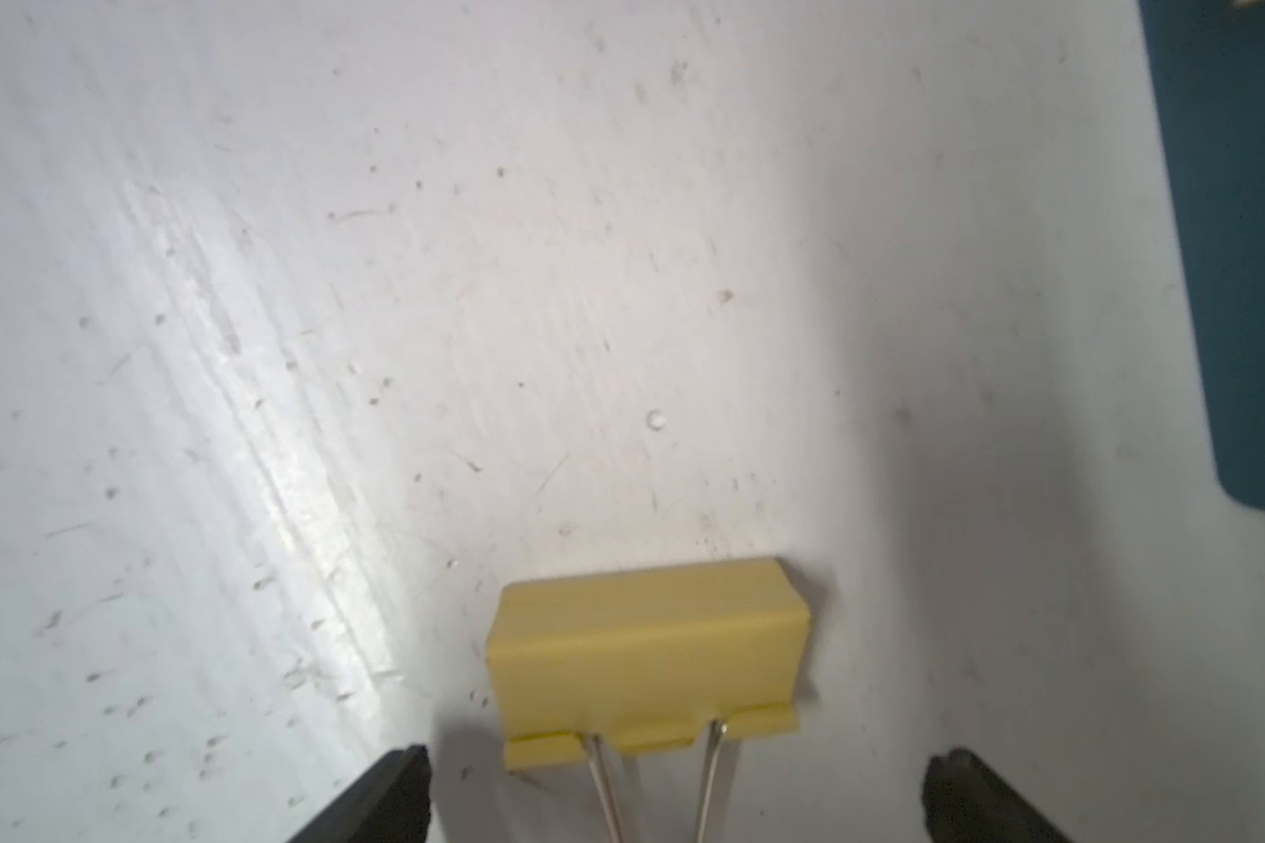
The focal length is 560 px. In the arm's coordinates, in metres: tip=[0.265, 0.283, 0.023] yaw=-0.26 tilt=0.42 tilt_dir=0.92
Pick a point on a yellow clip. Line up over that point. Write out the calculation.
Yellow clip: pixel (645, 655)
Going straight down, the gripper lands at: (666, 740)
Error right in the image ≈ -0.006 m
Error up in the image ≈ 0.023 m
Image right, in the arm's axes = (cos(yaw), sin(yaw)) = (cos(-0.26), sin(-0.26)) = (0.966, -0.257)
Image up, in the arm's axes = (-sin(yaw), cos(yaw)) = (0.257, 0.966)
Move = error right * image right + error up * image up = -0.006 * (0.966, -0.257) + 0.023 * (0.257, 0.966) = (0.000, 0.024) m
Goal = tip + move = (0.265, 0.283) + (0.000, 0.024) = (0.265, 0.307) m
Distance to move = sqrt(0.000^2 + 0.024^2) = 0.024 m
Lined up before the move (within 0.02 m)? 0.024 >= 0.02, so no
